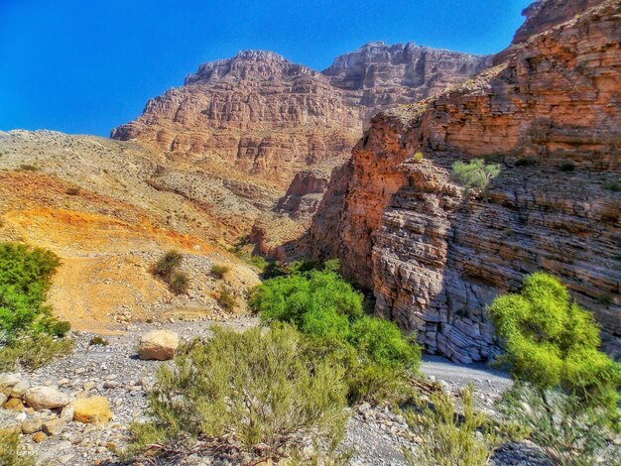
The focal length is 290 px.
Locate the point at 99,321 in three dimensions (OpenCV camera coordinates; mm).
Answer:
(-10170, 4283, 14227)

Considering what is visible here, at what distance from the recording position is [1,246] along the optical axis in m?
13.8

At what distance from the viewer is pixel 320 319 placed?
34.1 feet

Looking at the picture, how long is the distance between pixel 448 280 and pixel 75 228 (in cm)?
2419

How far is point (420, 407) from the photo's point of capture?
715cm

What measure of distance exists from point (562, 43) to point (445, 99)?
5860mm

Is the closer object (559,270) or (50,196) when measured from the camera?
(559,270)

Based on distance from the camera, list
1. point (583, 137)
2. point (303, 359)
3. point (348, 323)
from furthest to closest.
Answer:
point (583, 137) > point (348, 323) > point (303, 359)

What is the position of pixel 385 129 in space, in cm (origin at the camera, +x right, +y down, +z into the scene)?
(634, -878, 2497)

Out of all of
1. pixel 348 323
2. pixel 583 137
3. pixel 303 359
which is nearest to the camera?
pixel 303 359

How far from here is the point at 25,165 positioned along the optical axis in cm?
2633

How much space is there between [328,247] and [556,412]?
26.6 meters

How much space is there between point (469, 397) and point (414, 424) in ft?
3.89

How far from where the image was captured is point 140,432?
4.60m

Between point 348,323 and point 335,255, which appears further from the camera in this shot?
point 335,255

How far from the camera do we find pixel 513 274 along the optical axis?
493 inches

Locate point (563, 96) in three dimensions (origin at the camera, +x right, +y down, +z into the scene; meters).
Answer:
(12.78, -6.88, 14.88)

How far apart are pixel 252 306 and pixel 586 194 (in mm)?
15550

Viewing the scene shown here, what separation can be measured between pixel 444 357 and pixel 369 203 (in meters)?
15.0

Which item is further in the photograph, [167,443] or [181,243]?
[181,243]

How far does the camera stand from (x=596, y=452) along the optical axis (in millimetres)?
4926

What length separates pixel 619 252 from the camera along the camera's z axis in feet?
35.9

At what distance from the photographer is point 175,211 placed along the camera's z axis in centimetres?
3747
